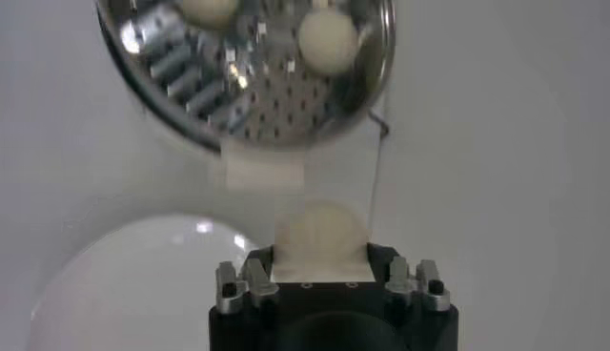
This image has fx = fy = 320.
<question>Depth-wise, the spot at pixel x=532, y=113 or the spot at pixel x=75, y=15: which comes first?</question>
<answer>spot at pixel x=75, y=15</answer>
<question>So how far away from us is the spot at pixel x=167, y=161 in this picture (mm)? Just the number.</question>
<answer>440</answer>
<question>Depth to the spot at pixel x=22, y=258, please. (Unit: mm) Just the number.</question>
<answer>367</answer>
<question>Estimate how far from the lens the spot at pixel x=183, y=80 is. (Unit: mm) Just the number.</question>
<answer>316</answer>
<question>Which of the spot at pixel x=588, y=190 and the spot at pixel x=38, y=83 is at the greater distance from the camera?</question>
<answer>spot at pixel x=588, y=190</answer>
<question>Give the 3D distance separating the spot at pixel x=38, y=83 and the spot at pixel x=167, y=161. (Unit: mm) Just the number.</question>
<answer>172</answer>
